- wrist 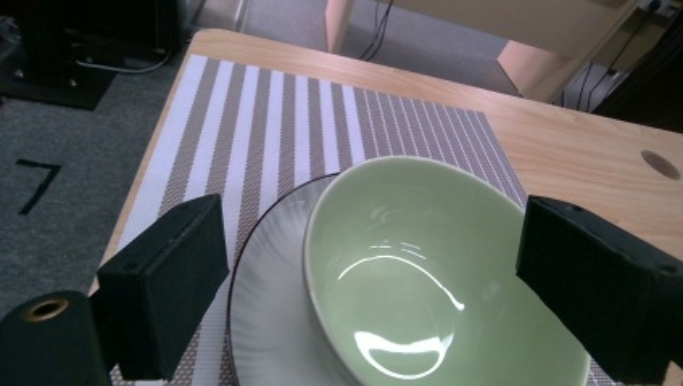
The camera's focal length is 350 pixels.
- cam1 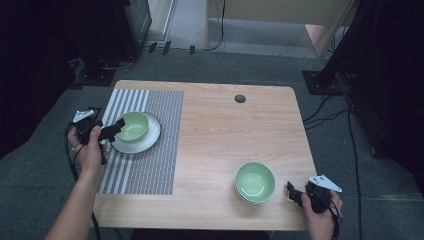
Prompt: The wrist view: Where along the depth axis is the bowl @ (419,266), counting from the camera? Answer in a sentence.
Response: Seen from the camera, the bowl @ (419,266) lies at a depth of 22cm.

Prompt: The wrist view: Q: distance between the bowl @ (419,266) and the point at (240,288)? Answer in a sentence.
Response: The direct distance between the bowl @ (419,266) and the point at (240,288) works out to 11cm.

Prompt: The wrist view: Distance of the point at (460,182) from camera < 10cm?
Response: No

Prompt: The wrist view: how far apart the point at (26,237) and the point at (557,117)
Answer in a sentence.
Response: A straight line from the point at (26,237) to the point at (557,117) would be 105cm long.

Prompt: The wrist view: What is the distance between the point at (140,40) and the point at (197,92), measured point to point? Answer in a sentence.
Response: The point at (140,40) and the point at (197,92) are 119cm apart.

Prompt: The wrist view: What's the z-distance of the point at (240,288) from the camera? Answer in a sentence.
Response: The point at (240,288) is at a depth of 16cm.

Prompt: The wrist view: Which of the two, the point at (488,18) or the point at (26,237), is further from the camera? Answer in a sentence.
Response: Between the point at (488,18) and the point at (26,237), the more distant from the lens is the point at (488,18).

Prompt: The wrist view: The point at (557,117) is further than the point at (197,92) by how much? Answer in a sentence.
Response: Subtracting the depth of the point at (197,92) from that of the point at (557,117) gives 15cm.

